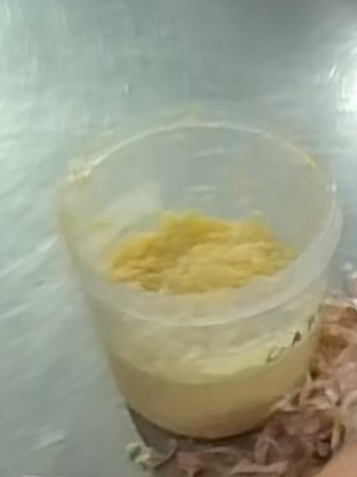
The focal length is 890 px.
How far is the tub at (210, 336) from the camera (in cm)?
49.3
